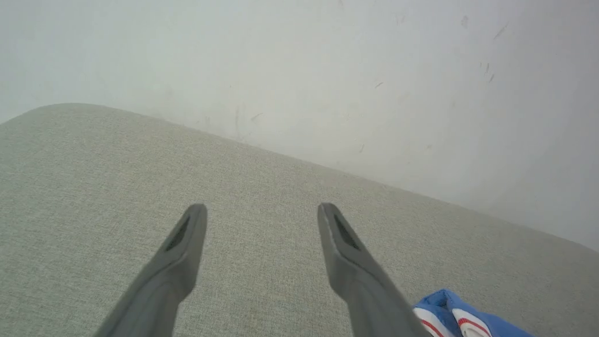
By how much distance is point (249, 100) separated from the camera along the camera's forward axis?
566 mm

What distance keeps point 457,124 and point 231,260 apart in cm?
52.1

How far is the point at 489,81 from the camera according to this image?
1.745 feet

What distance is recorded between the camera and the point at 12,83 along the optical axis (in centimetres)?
55.5

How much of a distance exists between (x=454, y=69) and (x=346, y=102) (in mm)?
191

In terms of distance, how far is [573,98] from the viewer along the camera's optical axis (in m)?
0.54

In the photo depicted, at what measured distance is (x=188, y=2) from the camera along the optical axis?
0.48m

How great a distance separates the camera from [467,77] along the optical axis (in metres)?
0.53

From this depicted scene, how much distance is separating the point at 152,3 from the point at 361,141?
18.18 inches

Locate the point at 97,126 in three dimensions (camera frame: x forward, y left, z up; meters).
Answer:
(0.371, 0.281, 0.059)

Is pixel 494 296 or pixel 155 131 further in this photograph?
pixel 155 131

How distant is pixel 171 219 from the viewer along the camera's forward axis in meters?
0.26

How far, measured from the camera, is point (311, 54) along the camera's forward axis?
1.698 ft

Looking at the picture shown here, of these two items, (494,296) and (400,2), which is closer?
(494,296)

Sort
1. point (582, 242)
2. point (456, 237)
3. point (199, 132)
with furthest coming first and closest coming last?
point (582, 242)
point (199, 132)
point (456, 237)

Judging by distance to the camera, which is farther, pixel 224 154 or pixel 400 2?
pixel 400 2

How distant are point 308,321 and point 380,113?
1.455 ft

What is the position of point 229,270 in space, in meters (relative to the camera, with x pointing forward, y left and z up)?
(0.231, 0.060, -0.087)

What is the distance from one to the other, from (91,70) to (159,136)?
0.987ft

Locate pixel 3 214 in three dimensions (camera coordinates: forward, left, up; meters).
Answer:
(0.213, 0.258, -0.038)

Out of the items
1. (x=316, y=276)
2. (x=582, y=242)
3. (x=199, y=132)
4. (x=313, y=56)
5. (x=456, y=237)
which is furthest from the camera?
(x=582, y=242)

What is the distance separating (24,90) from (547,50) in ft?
3.35

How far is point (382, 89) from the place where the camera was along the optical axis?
545 mm
